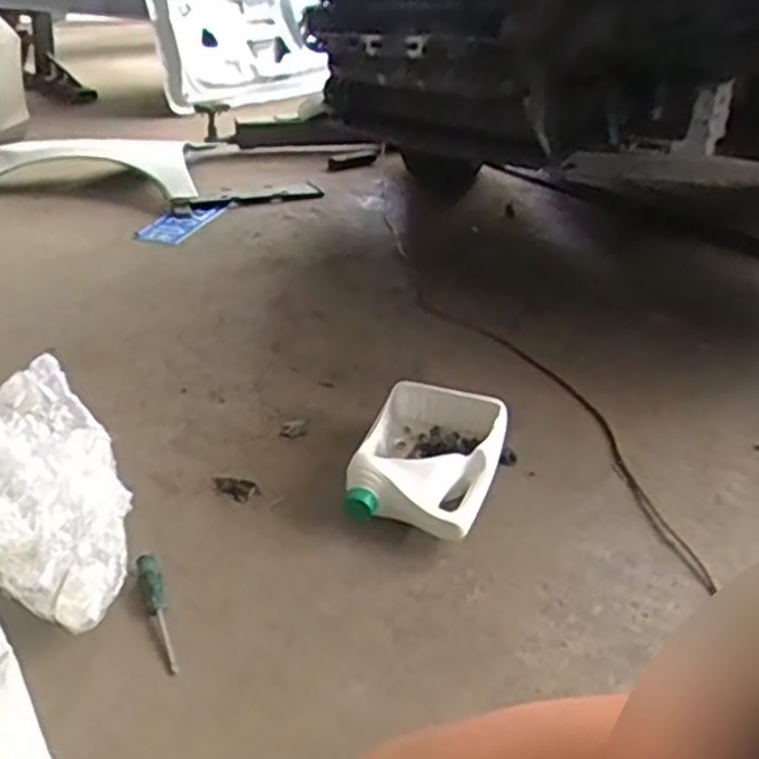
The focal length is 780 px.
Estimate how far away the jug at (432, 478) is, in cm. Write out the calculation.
Endpoints: (450, 388), (406, 524)
True size ≈ 22.9 cm
Size in pixels = sqrt((450 - 406)^2 + (524 - 388)^2) = 143 px
Depth = focal length * true size / size in pixels = 780 * 22.9 / 143 = 124.9 cm
